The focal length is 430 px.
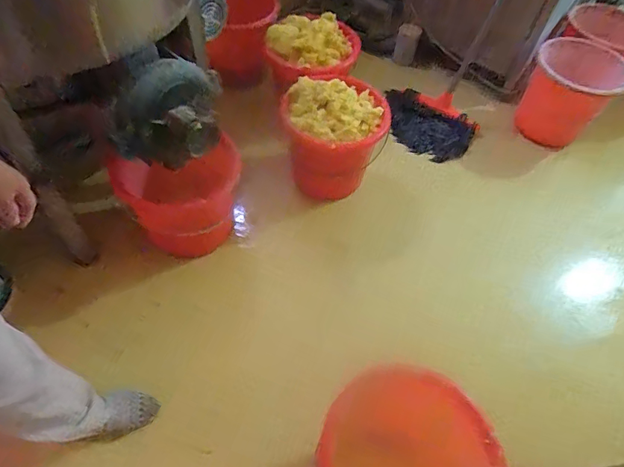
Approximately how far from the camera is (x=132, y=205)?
124.6 centimetres

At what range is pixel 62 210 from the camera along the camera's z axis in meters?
1.22

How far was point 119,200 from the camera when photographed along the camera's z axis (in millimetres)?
1235

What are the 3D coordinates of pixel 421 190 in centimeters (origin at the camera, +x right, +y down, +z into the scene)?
(41.6, -16.3, 161.3)

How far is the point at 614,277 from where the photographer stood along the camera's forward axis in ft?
4.70

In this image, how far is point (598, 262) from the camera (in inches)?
58.10

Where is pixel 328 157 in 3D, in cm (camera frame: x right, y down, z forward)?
(5.3, -24.2, 136.6)

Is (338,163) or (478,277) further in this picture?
(478,277)

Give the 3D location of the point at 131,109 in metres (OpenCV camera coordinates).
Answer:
(-0.388, -0.266, 0.917)

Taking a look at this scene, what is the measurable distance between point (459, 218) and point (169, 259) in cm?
104.5

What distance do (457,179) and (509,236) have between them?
279 mm

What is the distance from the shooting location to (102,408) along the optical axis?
101.6 centimetres

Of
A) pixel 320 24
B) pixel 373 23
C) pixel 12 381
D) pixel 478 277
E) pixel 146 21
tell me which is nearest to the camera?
pixel 12 381

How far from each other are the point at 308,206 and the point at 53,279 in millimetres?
828

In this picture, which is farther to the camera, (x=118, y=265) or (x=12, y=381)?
(x=118, y=265)

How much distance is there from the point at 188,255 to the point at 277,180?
40.0cm

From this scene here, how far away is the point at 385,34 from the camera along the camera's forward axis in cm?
199.7

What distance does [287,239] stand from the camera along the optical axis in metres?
1.54

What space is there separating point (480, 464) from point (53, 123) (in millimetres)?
1245

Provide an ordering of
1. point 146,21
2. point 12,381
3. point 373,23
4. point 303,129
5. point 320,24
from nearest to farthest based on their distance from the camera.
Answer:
point 12,381 → point 146,21 → point 303,129 → point 320,24 → point 373,23

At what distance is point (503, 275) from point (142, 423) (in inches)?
49.20

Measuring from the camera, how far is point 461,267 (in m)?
1.59
